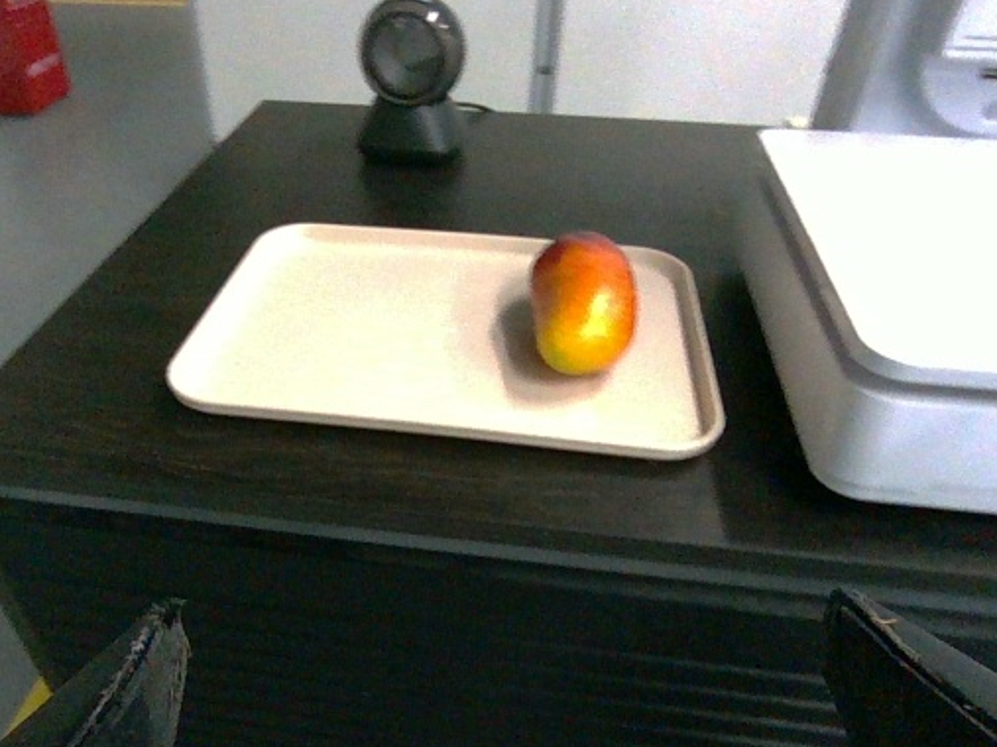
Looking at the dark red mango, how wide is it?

about 5.9 cm

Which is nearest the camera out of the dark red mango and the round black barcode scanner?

the dark red mango

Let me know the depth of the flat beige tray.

about 49.4 cm

